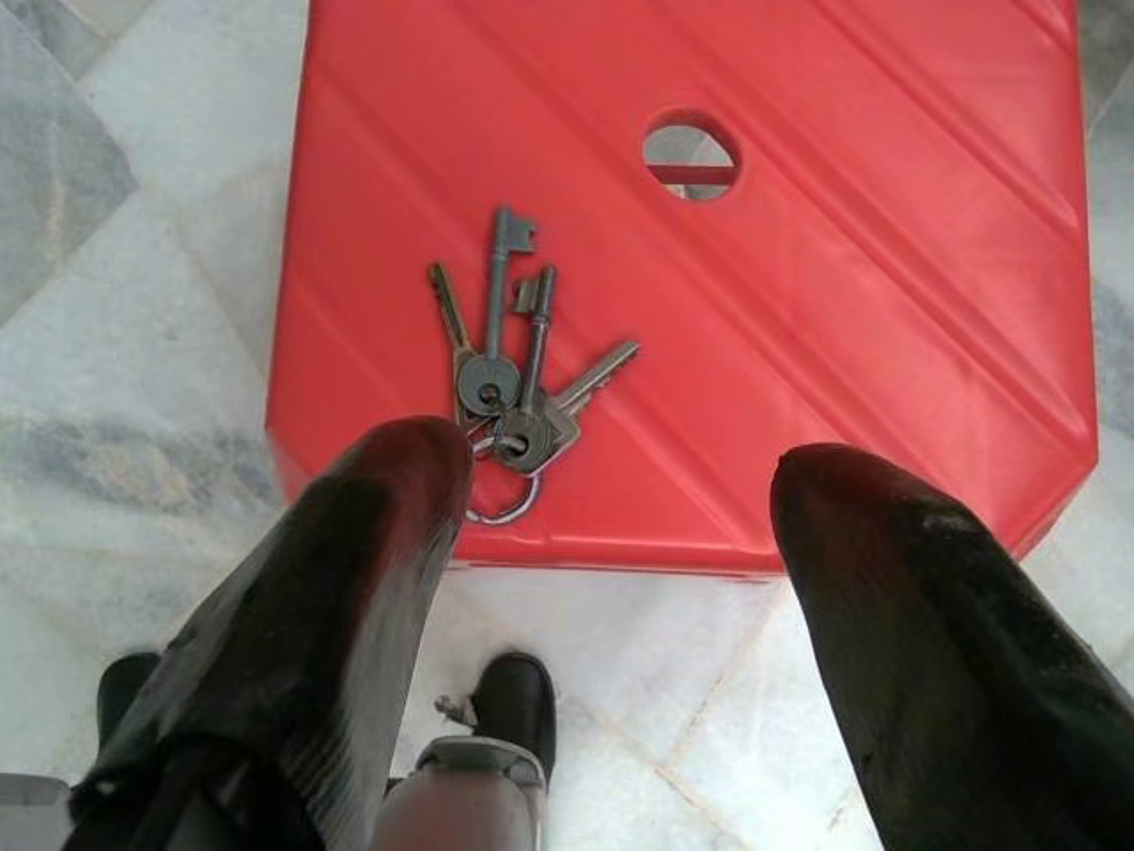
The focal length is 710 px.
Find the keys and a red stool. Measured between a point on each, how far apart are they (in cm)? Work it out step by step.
Keys: pixel (509, 380), depth ≈ 21.2 cm
Red stool: pixel (851, 300), depth ≈ 22.2 cm
Gap across the image ≈ 10.9 cm
Depth gap = 22.2 − 21.2 = 1.0 cm
Straight-line distance = √(gap across the image² + depth gap²) = √(10.9² + 1.0²) = 10.9 cm
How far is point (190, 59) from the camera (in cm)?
67.8
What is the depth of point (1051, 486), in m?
0.218
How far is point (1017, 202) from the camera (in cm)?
22.8
